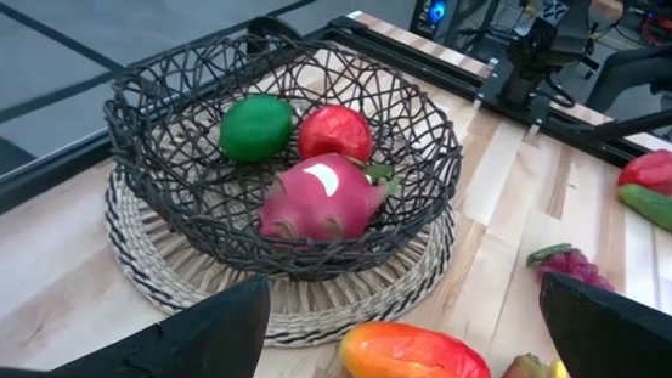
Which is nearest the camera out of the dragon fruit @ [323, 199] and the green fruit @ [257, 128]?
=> The dragon fruit
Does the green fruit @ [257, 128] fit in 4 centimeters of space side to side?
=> No
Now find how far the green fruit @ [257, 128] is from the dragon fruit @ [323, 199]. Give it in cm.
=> 15.7 centimeters
